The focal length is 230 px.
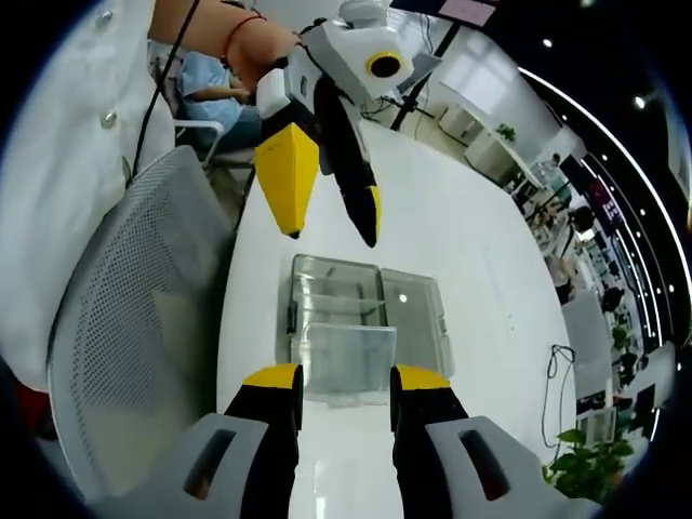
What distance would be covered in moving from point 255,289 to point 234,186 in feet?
3.888

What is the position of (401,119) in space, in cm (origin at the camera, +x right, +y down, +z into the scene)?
(24.4, -64.6, 84.9)

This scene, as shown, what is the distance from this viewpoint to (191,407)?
0.550ft

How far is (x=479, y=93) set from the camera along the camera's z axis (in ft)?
10.775

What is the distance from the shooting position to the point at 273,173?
8.3 cm

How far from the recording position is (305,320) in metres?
0.278

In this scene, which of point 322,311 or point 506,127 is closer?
point 322,311

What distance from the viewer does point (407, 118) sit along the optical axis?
128.12 inches

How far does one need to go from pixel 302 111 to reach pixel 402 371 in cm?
13.0

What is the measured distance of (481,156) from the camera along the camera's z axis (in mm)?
2988

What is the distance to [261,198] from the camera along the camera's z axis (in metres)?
0.348

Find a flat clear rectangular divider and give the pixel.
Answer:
[346,362]

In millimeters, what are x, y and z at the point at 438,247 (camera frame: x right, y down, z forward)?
(194, -38, 457)

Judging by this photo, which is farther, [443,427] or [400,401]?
[400,401]

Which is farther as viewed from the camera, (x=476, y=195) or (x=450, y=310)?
(x=476, y=195)

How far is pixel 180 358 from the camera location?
184 mm

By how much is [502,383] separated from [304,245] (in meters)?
0.469

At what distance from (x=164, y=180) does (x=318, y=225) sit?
0.803 ft
